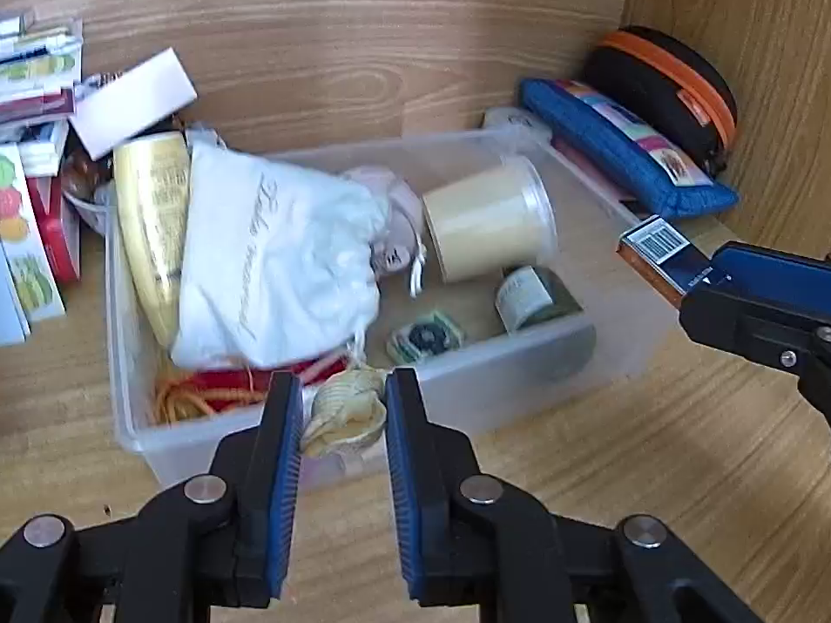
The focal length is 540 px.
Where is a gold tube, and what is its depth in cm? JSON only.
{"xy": [155, 230], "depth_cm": 23.6}
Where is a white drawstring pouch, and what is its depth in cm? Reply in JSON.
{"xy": [273, 269], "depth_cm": 23.5}
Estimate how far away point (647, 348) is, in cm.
25.1
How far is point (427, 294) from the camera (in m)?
0.316
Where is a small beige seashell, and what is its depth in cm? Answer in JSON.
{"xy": [347, 423], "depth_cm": 12.3}
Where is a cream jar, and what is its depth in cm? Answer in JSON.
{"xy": [485, 230], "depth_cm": 28.1}
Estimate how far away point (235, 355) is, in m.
0.238
